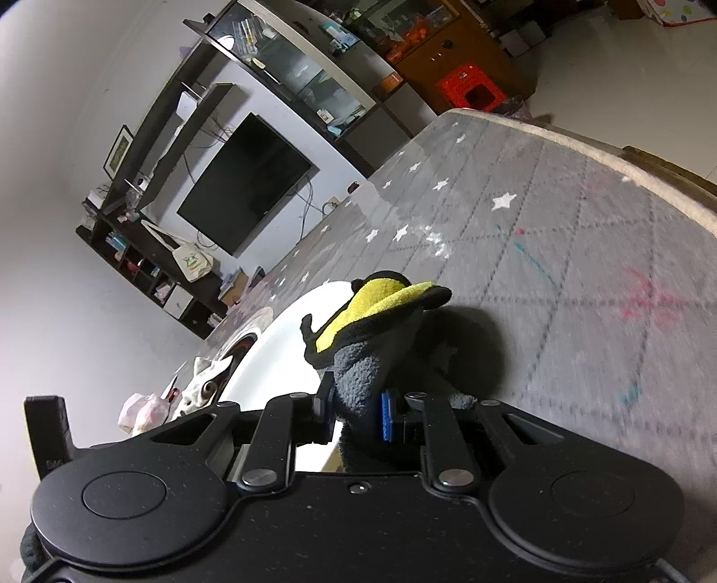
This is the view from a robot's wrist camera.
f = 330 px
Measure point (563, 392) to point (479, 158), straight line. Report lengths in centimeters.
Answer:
28.5cm
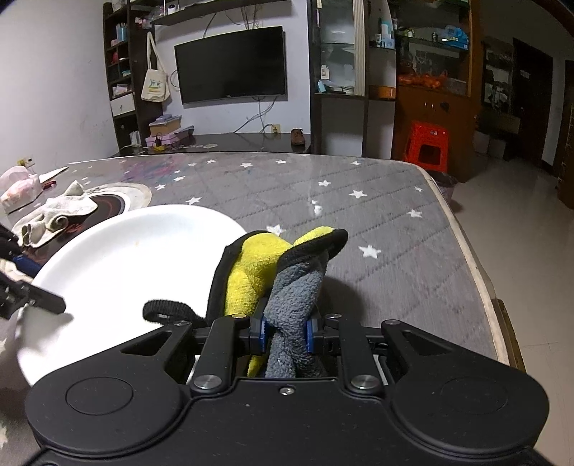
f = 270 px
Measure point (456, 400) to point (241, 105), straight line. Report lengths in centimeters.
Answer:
247.3cm
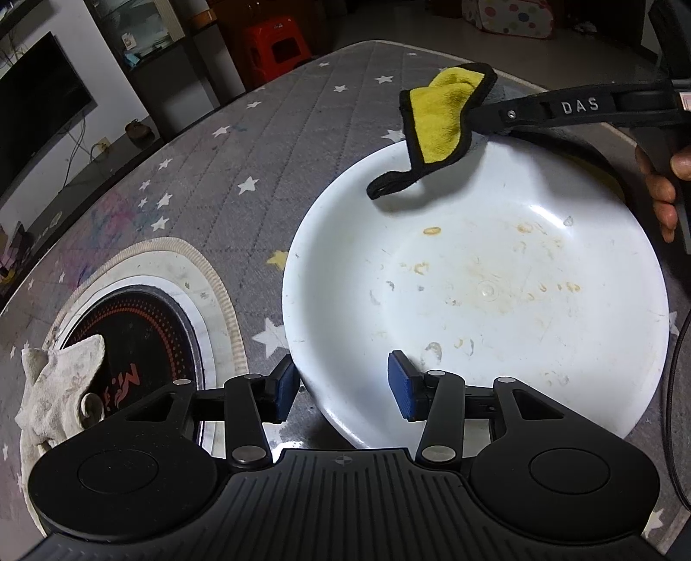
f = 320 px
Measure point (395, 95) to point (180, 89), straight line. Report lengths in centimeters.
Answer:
184.2cm
